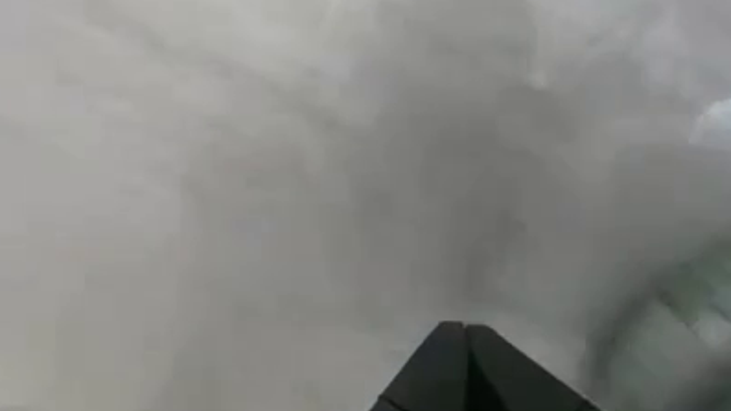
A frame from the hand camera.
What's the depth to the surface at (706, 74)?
10.0 cm.

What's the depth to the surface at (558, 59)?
10.3 cm.

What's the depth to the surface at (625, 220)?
10.7 cm.

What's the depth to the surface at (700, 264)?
10.7 cm.

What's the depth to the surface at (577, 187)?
10.7 cm.

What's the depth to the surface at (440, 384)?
7.6 cm.

